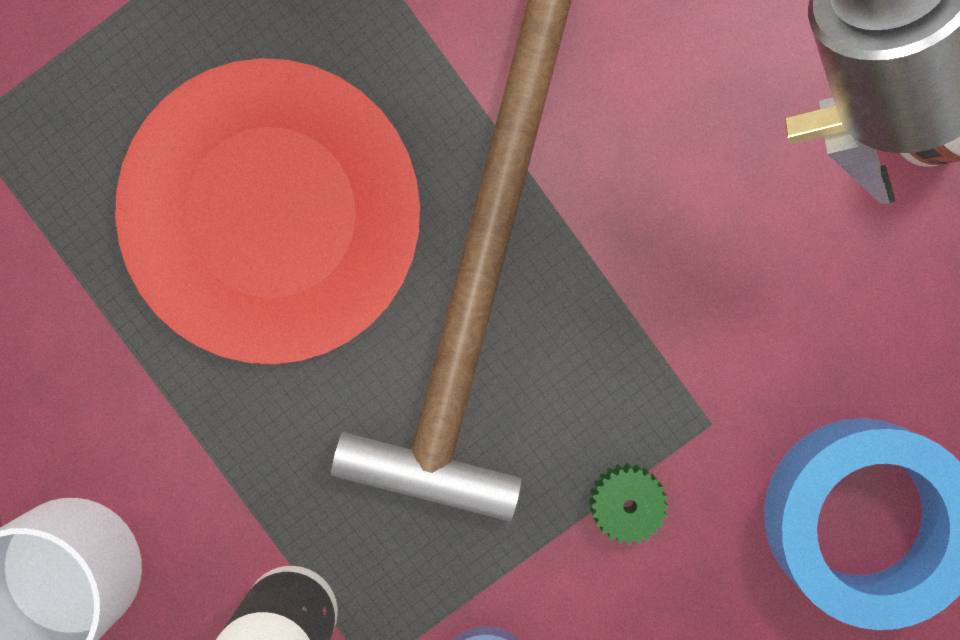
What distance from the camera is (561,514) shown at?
2.660 ft

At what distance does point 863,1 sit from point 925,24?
0.027m

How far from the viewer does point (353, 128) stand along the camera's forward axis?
2.585ft

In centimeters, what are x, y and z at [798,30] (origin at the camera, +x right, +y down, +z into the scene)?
(19.0, -17.2, 79.7)

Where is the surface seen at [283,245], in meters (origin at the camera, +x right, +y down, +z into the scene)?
(-0.117, -0.044, 0.798)

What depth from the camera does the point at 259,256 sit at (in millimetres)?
799

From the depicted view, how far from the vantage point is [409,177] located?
0.786 metres

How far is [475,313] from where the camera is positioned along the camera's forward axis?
0.780 meters

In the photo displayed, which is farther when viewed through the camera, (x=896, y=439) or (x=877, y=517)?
(x=877, y=517)

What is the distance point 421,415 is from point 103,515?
0.198m

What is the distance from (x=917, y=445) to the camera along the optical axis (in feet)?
2.496

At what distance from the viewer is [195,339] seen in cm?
79.1

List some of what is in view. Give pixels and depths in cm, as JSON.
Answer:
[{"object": "hammer", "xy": [471, 301], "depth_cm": 77.9}, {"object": "gear", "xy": [631, 516], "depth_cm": 79.0}]

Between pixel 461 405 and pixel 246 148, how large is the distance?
0.199 metres

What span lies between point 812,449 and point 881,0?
348 mm

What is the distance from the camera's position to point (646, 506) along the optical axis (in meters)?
0.790
